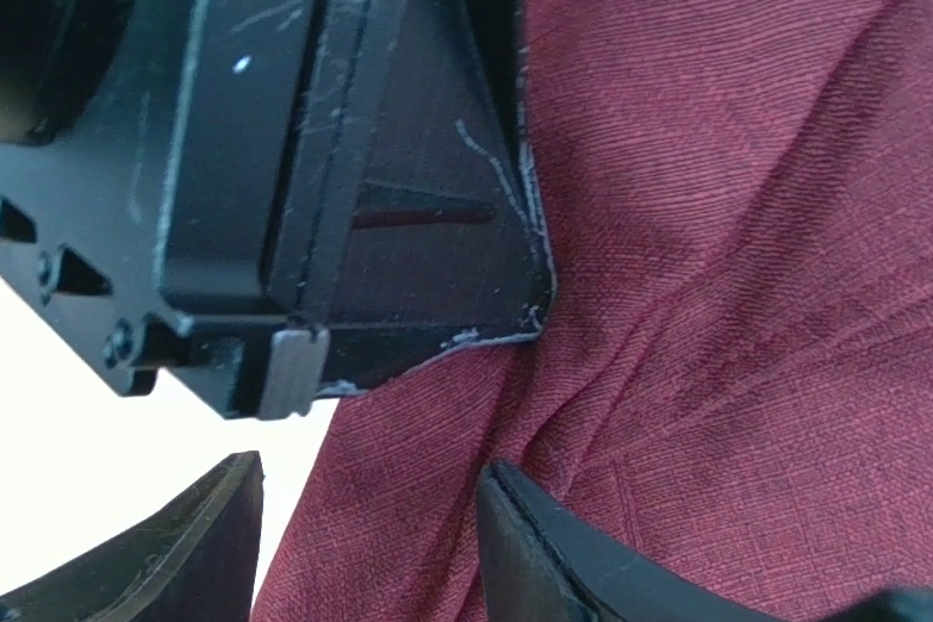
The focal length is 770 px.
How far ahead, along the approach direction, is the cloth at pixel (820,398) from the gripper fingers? around 17mm
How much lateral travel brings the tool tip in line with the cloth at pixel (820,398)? 94mm to the right
